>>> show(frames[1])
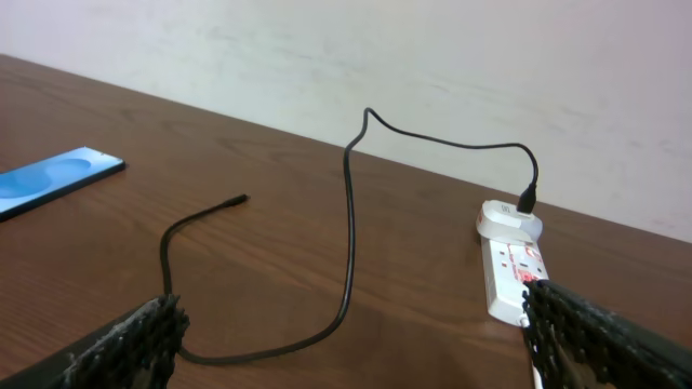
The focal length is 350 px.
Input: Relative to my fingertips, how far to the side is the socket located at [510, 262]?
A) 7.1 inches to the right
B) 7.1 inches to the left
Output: A) 7.1 inches to the right
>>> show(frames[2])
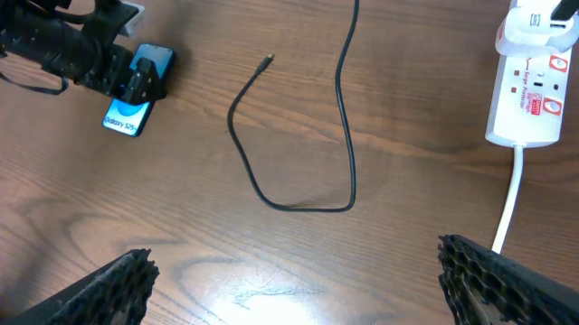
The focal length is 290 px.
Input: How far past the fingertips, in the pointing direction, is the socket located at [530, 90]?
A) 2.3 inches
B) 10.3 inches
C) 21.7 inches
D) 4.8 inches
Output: B) 10.3 inches
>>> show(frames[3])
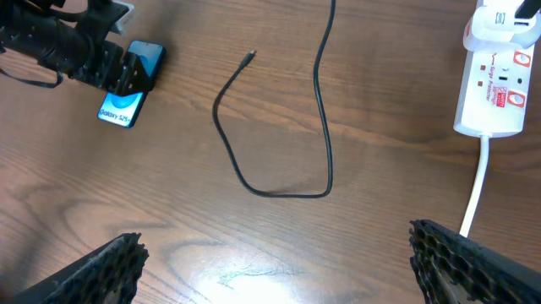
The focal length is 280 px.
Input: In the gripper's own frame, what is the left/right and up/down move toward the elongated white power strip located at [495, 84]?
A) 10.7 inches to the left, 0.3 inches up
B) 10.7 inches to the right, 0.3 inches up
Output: B) 10.7 inches to the right, 0.3 inches up
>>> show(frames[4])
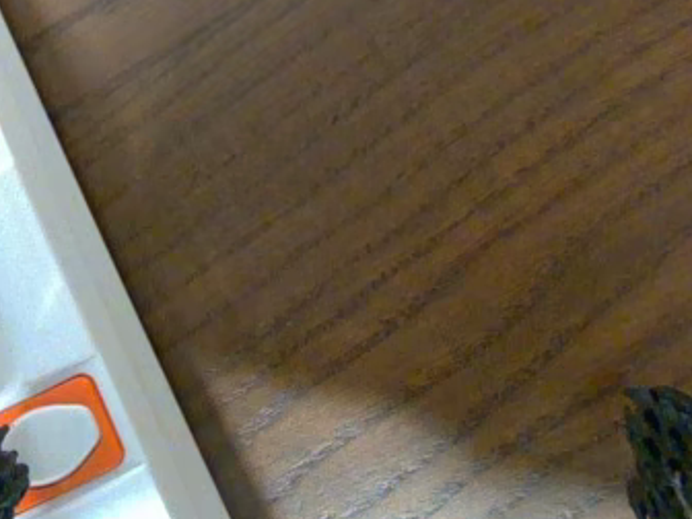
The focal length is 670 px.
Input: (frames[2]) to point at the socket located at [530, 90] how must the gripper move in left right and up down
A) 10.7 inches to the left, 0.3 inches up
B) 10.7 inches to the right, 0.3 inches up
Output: B) 10.7 inches to the right, 0.3 inches up
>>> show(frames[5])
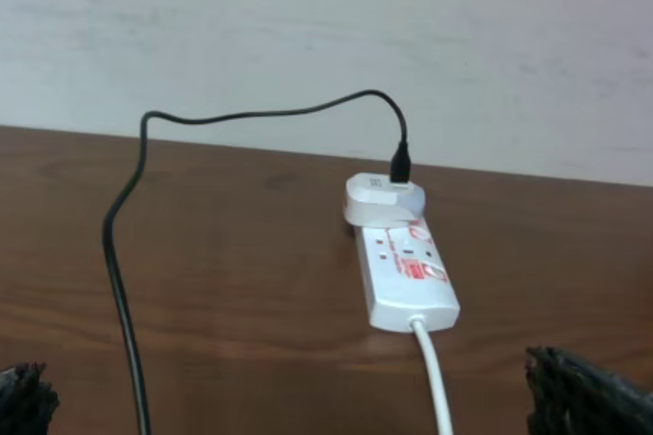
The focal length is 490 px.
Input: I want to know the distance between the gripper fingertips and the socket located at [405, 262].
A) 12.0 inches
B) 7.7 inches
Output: A) 12.0 inches
